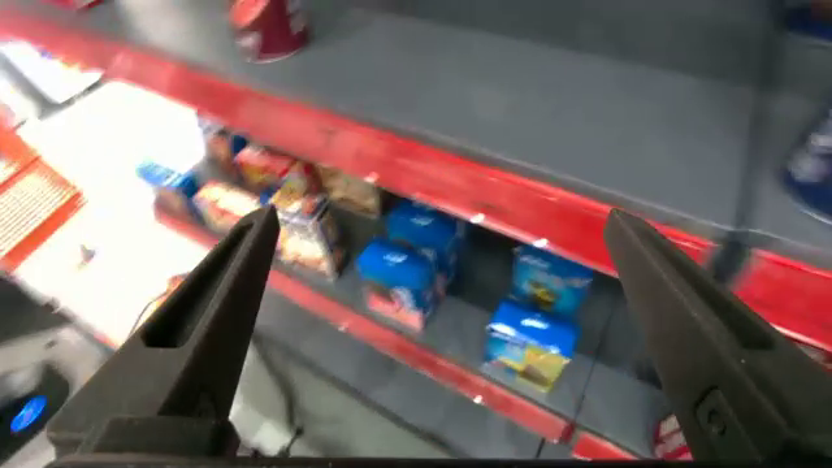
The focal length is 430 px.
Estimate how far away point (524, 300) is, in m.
0.63
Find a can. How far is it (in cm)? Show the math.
Pixel: (267, 20)
Edge pixels: (235, 31), (307, 31)
Size in the image = 307 − 235 = 72 px
Actual size ≈ 5.9 cm
Distance from the camera = focal length × actual size / size in the image = 430 × 5.9 / 72 = 35.2 cm
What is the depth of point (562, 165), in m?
0.28
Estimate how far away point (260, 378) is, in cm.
118.1
